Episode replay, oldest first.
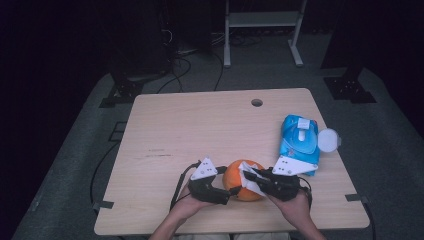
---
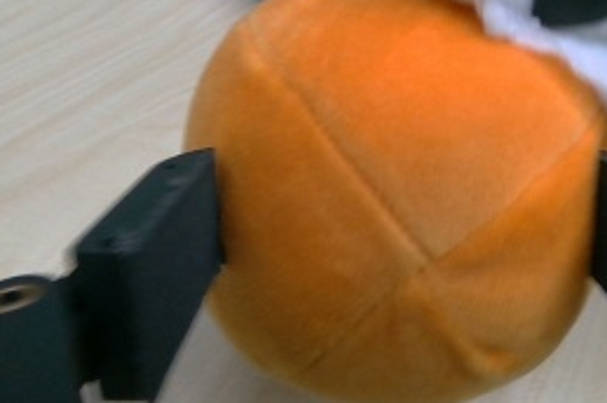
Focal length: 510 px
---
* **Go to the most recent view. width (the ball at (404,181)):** 8.0 centimetres
